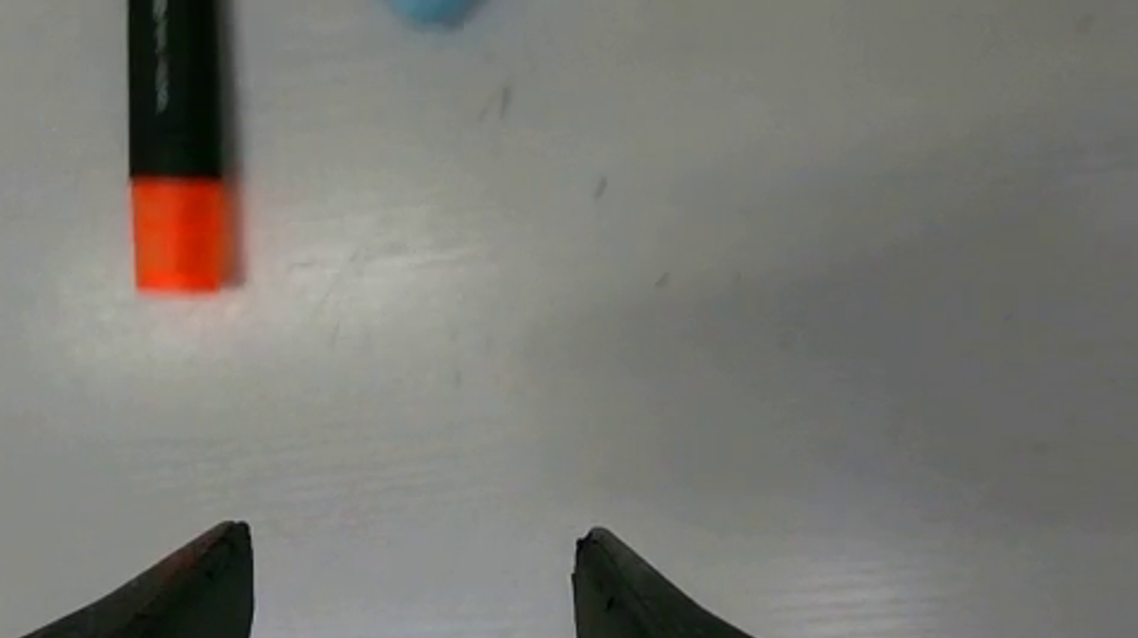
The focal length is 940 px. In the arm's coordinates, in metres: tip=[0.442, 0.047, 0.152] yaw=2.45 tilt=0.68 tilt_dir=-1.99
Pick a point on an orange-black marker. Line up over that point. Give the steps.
Orange-black marker: at (182, 218)
Spot straight below the gripper: (527, 399)
Offset right in the image ≈ -0.096 m
Offset up in the image ≈ 0.052 m
Image right, in the arm's axes = (cos(yaw), sin(yaw)) = (cos(2.45), sin(2.45)) = (-0.770, 0.638)
Image up, in the arm's axes = (-sin(yaw), cos(yaw)) = (-0.638, -0.770)
Move = offset right × image right + offset up × image up = -0.096 × (-0.770, 0.638) + 0.052 × (-0.638, -0.770) = (0.041, -0.101) m
Goal = tip + move = (0.442, 0.047) + (0.041, -0.101) = (0.483, -0.054) m
Distance to move = √(0.041² + (-0.101)²) = 0.109 m
Lined up before the move (within 0.02 m)? 0.109 ≥ 0.02, so no
